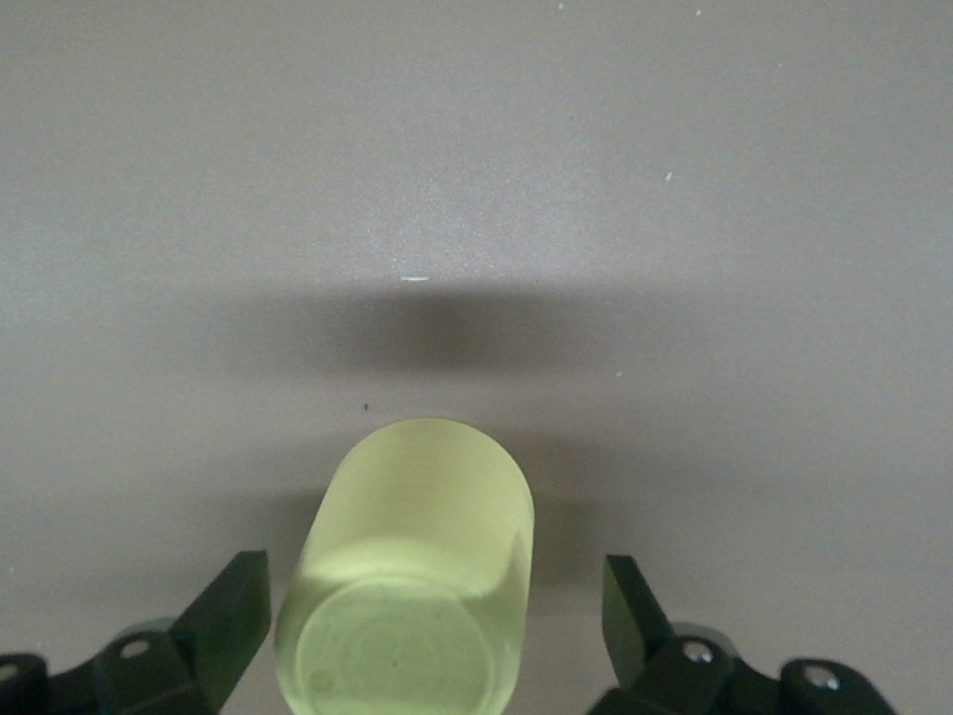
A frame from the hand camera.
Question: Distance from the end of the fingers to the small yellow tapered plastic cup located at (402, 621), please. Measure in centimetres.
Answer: 4.3

